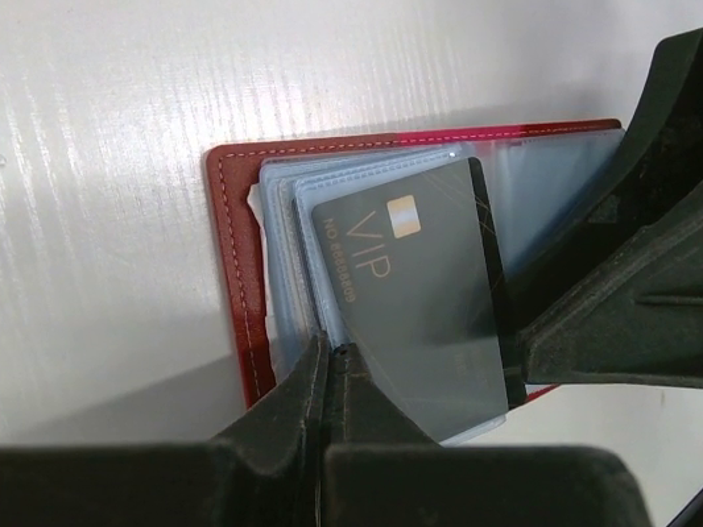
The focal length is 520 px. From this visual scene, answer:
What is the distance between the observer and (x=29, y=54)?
0.118 meters

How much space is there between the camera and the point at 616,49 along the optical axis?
0.815 ft

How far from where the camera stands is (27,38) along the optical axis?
0.118 meters

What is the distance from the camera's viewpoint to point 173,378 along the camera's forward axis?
0.137m

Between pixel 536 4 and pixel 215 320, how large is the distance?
181 mm

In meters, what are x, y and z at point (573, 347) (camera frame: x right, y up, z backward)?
(0.060, -0.023, -0.136)

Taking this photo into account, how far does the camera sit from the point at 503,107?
205 mm

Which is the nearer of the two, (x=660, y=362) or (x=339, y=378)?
(x=339, y=378)

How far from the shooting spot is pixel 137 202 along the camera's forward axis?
13.1 cm

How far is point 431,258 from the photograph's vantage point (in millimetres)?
154

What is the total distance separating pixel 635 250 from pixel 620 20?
17.2cm

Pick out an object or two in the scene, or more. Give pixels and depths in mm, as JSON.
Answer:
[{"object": "dark VIP card", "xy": [413, 298], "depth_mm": 153}]

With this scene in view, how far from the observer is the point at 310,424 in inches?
3.35

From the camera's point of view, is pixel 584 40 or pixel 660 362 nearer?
pixel 660 362

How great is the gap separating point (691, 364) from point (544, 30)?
0.488 feet

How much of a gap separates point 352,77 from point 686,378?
131mm

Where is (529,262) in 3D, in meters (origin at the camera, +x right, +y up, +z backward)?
(0.059, 0.000, -0.168)

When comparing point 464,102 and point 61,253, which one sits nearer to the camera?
point 61,253
